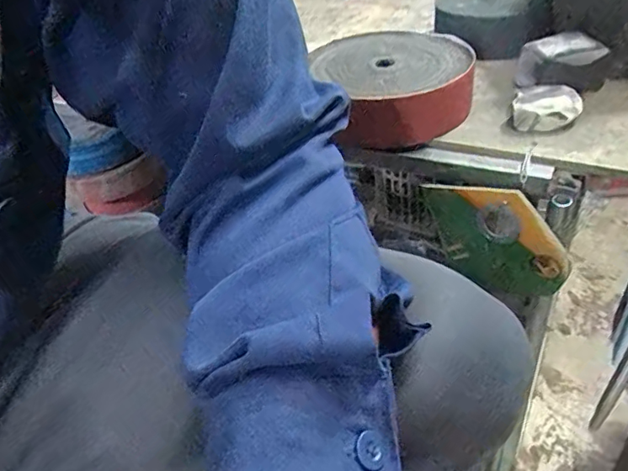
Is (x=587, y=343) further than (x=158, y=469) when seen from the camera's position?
Yes

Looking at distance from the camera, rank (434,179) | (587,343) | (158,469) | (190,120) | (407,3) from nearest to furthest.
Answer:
1. (190,120)
2. (158,469)
3. (434,179)
4. (407,3)
5. (587,343)

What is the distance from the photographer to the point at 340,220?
10.20 inches

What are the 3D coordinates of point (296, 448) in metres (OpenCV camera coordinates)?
(-0.006, 0.080, 0.196)

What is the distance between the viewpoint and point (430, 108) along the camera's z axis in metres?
0.47

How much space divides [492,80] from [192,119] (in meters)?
0.41

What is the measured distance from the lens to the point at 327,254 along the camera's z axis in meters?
0.24

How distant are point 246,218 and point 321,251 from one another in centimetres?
3.9

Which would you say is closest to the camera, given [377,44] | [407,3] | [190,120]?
[190,120]

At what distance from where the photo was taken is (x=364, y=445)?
208mm

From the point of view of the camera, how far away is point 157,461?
29.3 cm

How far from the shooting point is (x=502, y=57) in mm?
559

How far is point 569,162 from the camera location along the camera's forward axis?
440 millimetres

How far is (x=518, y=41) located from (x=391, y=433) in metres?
0.46

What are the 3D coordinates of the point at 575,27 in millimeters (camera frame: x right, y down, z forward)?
(258, -206, 517)

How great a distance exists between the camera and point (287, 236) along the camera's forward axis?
0.24m

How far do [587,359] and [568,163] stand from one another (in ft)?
2.75

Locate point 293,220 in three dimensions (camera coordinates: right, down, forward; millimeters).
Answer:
(-10, -7, 247)

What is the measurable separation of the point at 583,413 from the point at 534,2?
809mm

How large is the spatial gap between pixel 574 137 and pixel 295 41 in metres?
0.29

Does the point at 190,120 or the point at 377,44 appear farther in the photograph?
the point at 377,44

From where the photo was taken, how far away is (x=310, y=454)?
0.639 feet

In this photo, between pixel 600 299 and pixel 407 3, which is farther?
pixel 600 299
